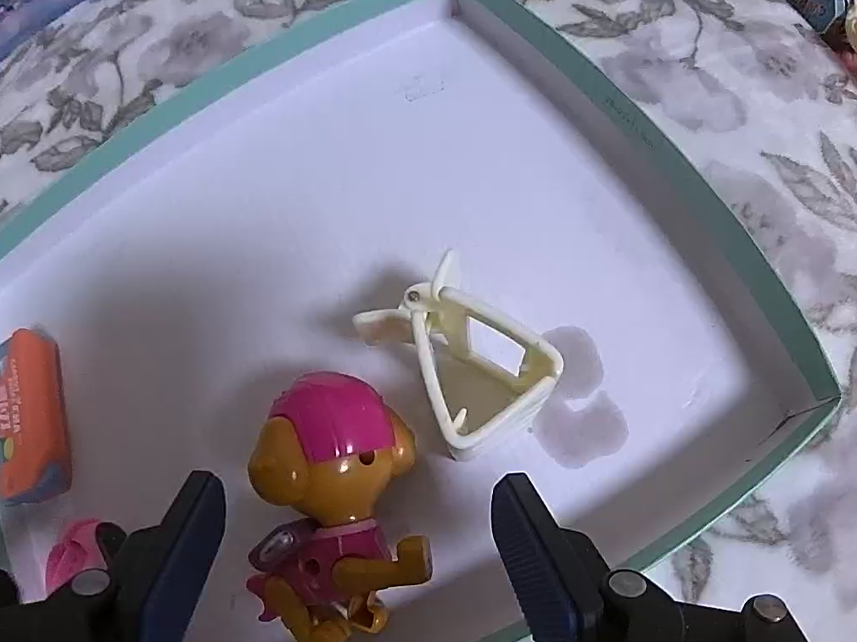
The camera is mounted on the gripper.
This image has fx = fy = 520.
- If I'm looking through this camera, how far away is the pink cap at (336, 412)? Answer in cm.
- Estimated at 12.8 centimetres.
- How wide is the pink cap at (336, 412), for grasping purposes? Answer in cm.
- That'd be about 2.4 centimetres.
